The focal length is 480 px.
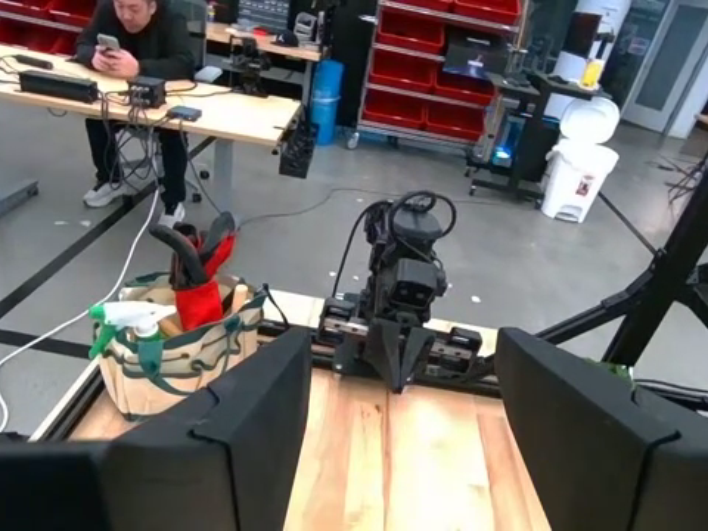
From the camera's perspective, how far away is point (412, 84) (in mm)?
4319

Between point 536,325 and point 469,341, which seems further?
point 536,325

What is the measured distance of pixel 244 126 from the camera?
1987 mm

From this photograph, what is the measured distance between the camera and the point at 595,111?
3.479m

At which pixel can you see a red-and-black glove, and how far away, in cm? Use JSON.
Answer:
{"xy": [201, 283], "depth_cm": 62.1}

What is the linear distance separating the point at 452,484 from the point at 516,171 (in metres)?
3.727

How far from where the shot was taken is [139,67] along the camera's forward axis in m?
2.204

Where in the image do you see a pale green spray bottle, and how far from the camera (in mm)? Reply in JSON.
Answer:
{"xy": [124, 314], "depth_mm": 545}

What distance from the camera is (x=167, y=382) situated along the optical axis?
0.565 m

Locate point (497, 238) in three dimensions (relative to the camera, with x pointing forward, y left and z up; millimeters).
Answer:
(3381, -1026, 194)

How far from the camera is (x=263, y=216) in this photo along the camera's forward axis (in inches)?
121.11

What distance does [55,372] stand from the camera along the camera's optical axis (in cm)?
170.7

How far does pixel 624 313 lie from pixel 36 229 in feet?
9.029

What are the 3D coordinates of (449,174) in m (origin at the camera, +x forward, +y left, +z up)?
(4.453, -0.891, 0.847)

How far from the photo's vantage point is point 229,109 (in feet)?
7.040

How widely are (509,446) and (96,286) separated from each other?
2044 millimetres

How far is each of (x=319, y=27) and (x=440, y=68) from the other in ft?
3.714

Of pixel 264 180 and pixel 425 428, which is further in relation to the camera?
pixel 264 180

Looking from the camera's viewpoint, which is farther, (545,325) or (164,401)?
(545,325)
